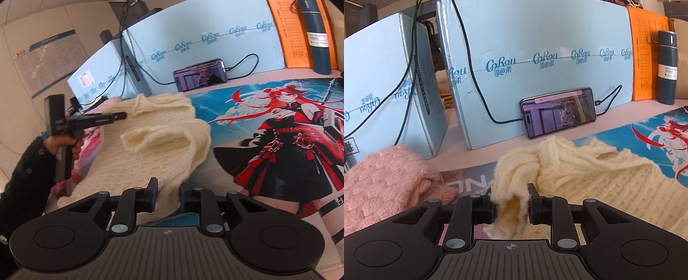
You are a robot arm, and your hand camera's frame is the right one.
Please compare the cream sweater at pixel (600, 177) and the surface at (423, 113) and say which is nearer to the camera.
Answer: The cream sweater at pixel (600, 177).
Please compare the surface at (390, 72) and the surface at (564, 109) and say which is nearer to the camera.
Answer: The surface at (390, 72).
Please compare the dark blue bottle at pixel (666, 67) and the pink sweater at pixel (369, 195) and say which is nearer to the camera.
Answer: The pink sweater.
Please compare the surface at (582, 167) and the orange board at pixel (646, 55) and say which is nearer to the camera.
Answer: The surface at (582, 167).
